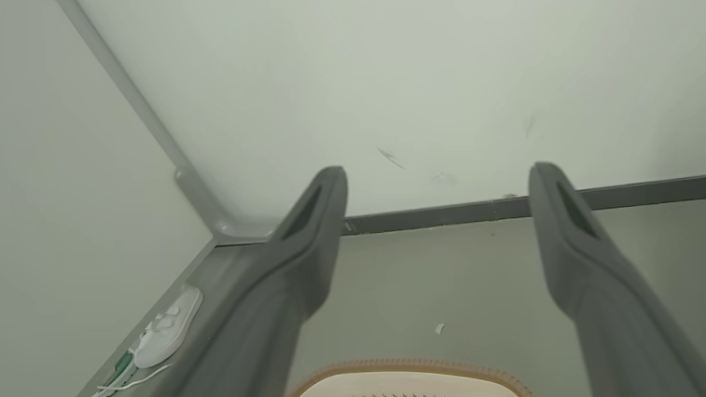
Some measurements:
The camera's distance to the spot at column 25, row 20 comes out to 80 centimetres.
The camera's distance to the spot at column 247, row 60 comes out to 81 centimetres.
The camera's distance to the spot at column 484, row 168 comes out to 78 centimetres.
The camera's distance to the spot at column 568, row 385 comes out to 56 centimetres.
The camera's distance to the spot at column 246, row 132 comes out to 92 centimetres.
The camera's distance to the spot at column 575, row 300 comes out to 8 centimetres.
